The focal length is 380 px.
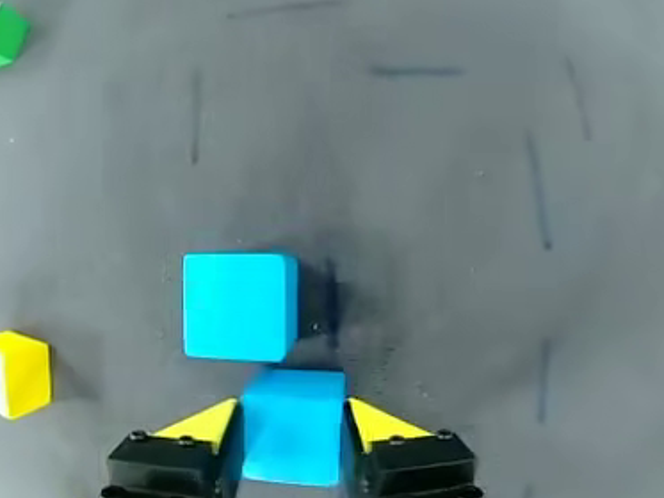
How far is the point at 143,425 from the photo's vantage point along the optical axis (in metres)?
0.128

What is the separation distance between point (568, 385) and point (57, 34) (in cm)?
29.8

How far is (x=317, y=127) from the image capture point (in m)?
0.131

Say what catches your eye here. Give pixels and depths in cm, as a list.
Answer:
- plain blue cube (291, 441): 9.2 cm

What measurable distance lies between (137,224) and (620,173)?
201 mm

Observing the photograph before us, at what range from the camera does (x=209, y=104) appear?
133 millimetres

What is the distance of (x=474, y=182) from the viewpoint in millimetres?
128

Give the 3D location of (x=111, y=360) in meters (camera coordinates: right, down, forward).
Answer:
(-0.090, 0.045, 0.130)

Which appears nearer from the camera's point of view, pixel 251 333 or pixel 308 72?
pixel 251 333

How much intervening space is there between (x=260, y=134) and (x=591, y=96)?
14.3cm

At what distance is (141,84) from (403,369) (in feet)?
0.508

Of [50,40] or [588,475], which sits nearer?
[588,475]

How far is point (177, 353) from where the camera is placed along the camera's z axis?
0.422ft

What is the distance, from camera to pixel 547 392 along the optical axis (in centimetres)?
12.2

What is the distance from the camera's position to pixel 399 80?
0.131 metres

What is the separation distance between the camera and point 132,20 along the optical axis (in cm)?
13.7

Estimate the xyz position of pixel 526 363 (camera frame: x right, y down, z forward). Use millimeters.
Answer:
(74, 42, 124)
